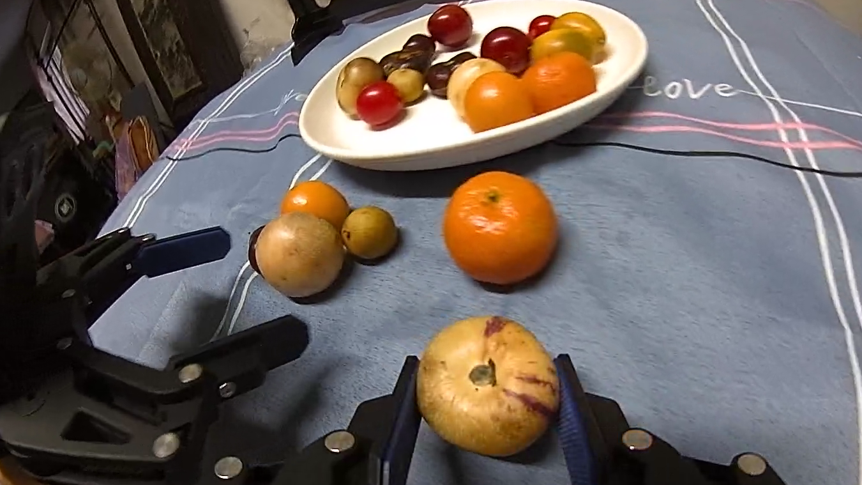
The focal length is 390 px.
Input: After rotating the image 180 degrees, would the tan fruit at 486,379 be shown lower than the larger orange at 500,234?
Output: No.
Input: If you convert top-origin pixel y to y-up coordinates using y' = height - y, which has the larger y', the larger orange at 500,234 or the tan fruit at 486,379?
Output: The larger orange.
